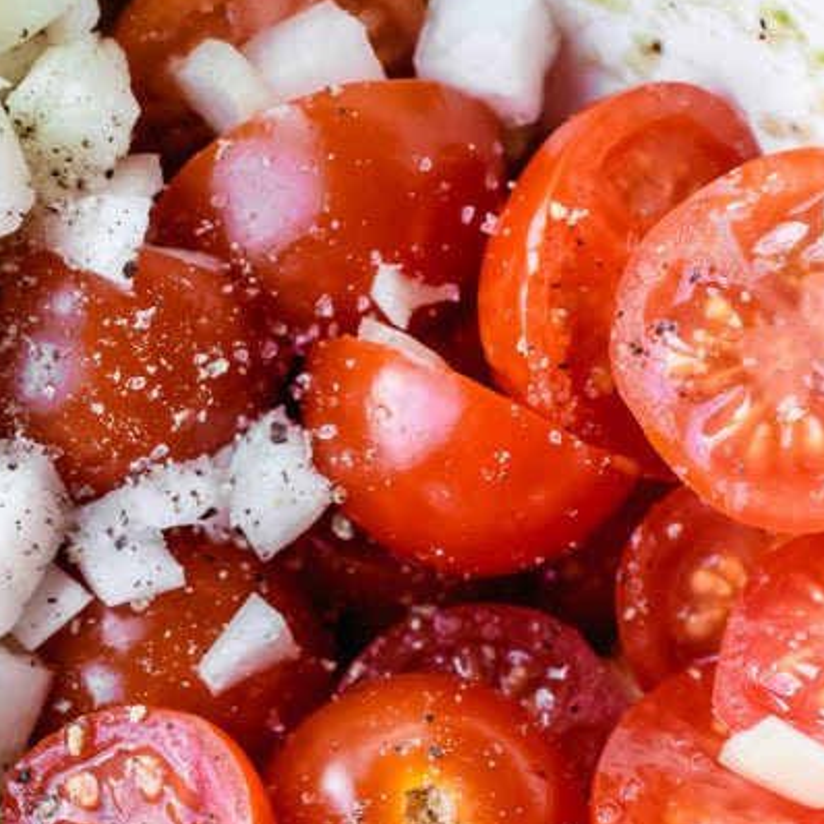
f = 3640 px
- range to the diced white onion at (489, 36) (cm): 28
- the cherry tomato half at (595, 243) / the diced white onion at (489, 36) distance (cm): 2
